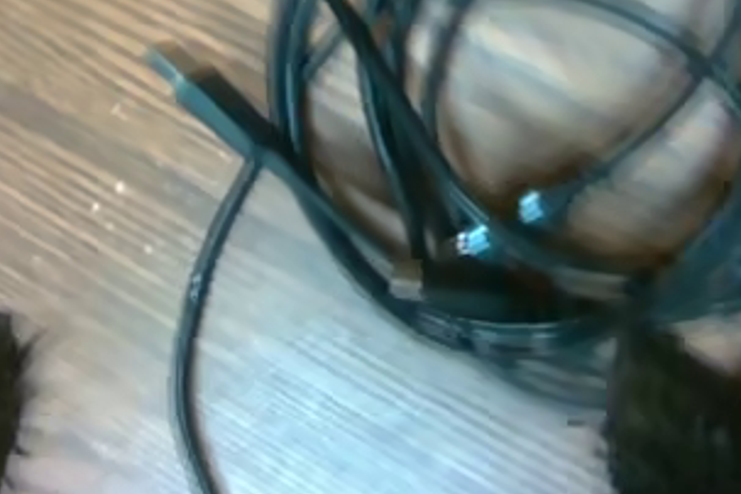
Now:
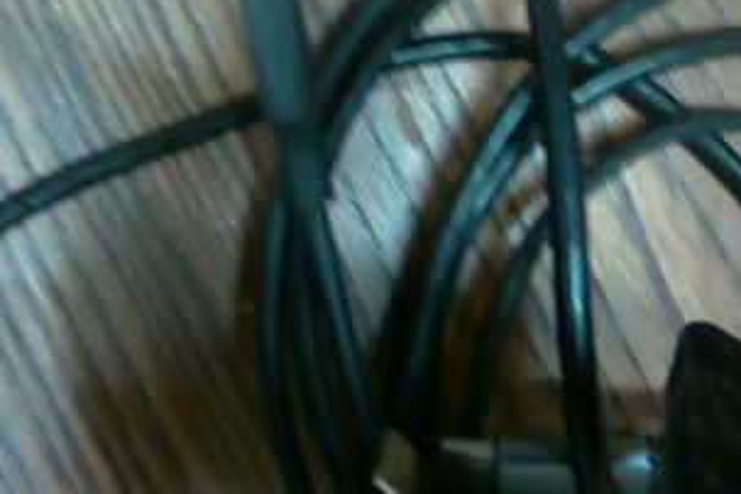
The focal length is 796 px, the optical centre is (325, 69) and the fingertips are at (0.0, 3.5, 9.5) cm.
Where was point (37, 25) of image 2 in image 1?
[158, 176]
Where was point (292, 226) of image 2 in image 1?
[297, 192]
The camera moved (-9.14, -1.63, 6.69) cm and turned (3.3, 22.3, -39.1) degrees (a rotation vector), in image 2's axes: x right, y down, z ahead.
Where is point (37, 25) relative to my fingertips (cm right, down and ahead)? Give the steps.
Same point in image 1: (158, 176)
Lens distortion: small
Corrected for the turn = (158, 176) rotated by (-3.3, -22.3, 39.1) degrees = (-247, -27)
Shift in x = -247 - 37 = -284 px
Pixels from centre = -247 - 325 = -572 px
Depth = (focal length × move right - pixels from centre × move ahead) / shift = (796 × (-9.14) - (-572) × 6.69) / (-284) = (-7275.44 - (-3826.68)) / (-284) = -3448.76 / (-284) = 12.1 cm
Right of the camera = (x - centre x) × depth / focal length = (37 - 325) × 12.1 / 796 = -4.4 cm
Down from the camera = (y - centre y) × depth / focal length = (25 - 69) × 12.1 / 796 = -0.7 cm
From the fingertips = (right, down, depth) - fingertips = (-4.4, -0.7, 12.1) - (0.0, 3.5, 9.5) = (-4.4, -4.2, 2.6) cm
Would the fingertips close on that exact spot? no
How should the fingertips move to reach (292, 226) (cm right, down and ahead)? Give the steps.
Same point in image 1: (297, 192)
Lens distortion: small
Corrected for the turn = (297, 192) rotated by (-3.3, -22.3, 39.1) degrees = (-112, 90)
Shift in x = -112 - 292 = -404 px
Pixels from centre = -112 - 325 = -437 px
Depth = (focal length × move right - pixels from centre × move ahead) / shift = (796 × (-9.14) - (-437) × 6.69) / (-404) = (-7275.44 - (-2923.53)) / (-404) = -4351.91 / (-404) = 10.8 cm
Right of the camera = (x - centre x) × depth / focal length = (292 - 325) × 10.8 / 796 = -0.4 cm
Down from the camera = (y - centre y) × depth / focal length = (226 - 69) × 10.8 / 796 = 2.1 cm
From the fingertips = (right, down, depth) - fingertips = (-0.4, 2.1, 10.8) - (0.0, 3.5, 9.5) = (-0.4, -1.4, 1.3) cm
Would the fingertips close on that exact spot? no
